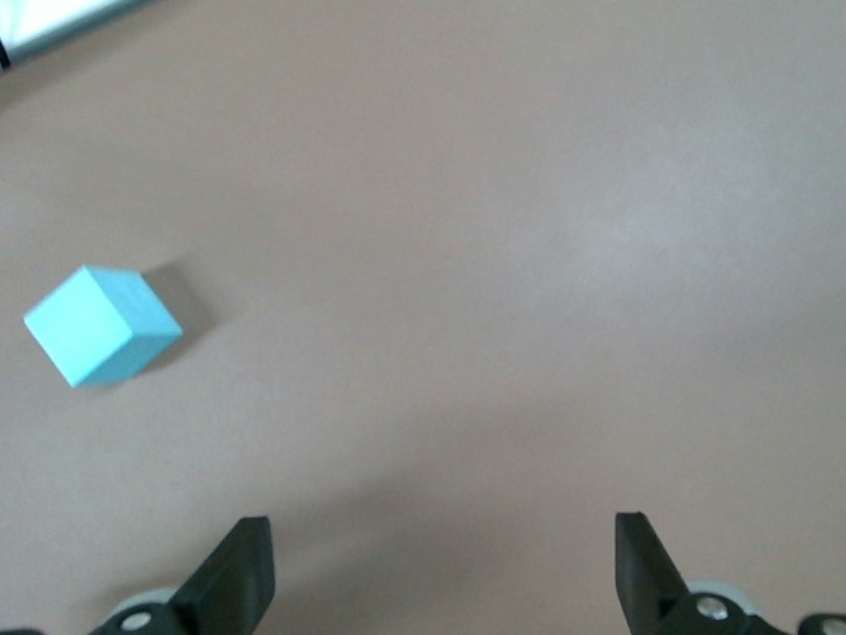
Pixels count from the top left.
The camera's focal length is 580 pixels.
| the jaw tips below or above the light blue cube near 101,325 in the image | below |
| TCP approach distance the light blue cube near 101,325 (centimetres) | 23 |
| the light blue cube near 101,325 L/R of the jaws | left |
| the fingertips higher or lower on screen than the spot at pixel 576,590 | higher |
